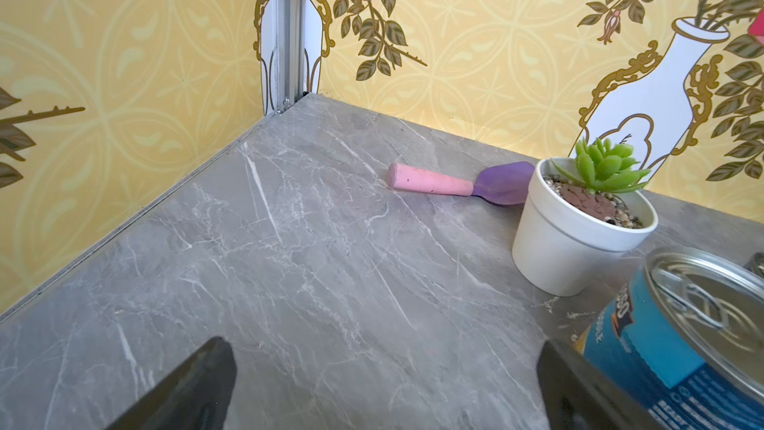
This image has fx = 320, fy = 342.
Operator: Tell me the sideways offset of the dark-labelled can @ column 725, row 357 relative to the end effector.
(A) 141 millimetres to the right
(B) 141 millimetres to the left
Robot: (A) 141 millimetres to the right
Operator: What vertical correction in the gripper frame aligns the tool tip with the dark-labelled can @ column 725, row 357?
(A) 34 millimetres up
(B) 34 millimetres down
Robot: (B) 34 millimetres down
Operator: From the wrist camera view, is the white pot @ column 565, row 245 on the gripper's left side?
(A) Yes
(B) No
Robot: (B) No
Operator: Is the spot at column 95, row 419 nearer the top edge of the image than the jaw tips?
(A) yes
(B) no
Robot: (B) no
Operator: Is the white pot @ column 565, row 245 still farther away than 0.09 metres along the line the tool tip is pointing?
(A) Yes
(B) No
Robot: (A) Yes
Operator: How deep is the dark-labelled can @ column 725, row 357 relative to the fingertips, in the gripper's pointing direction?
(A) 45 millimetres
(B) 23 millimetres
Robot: (B) 23 millimetres
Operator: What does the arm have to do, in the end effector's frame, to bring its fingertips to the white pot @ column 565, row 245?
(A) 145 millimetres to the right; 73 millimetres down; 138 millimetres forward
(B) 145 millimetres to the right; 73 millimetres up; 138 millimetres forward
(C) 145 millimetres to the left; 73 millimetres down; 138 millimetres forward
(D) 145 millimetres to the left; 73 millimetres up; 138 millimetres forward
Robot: (A) 145 millimetres to the right; 73 millimetres down; 138 millimetres forward
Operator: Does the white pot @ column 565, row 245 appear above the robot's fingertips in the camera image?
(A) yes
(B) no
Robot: (A) yes
